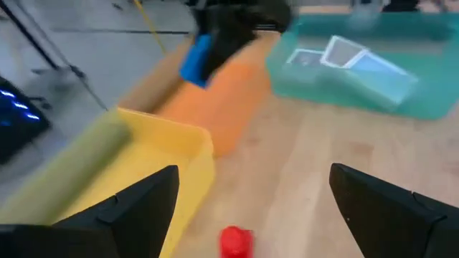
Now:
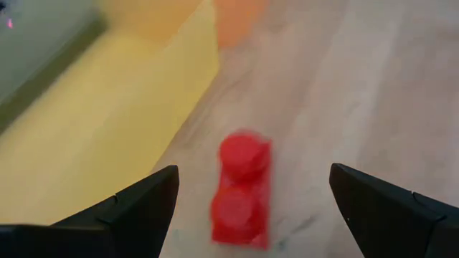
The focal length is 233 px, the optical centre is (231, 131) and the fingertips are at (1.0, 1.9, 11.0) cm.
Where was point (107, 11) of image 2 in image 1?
[135, 127]
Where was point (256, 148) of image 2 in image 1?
[243, 237]
